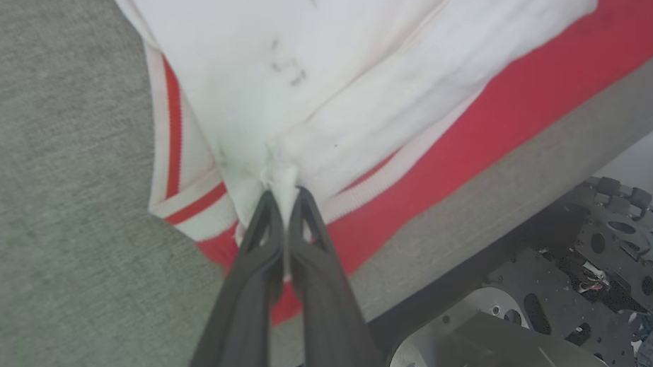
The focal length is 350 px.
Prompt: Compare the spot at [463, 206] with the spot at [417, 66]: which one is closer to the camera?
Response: Should be the spot at [417, 66].

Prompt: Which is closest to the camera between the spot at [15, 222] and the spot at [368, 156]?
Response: The nearer one is the spot at [15, 222].

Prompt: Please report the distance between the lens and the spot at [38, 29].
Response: The depth is 0.094 m.

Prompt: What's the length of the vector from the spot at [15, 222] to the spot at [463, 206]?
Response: Around 0.164 m, point to point.

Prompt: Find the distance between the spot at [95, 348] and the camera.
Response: The spot at [95, 348] sits about 0.108 m away.

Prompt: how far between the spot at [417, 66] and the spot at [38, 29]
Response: That's roughly 0.123 m.

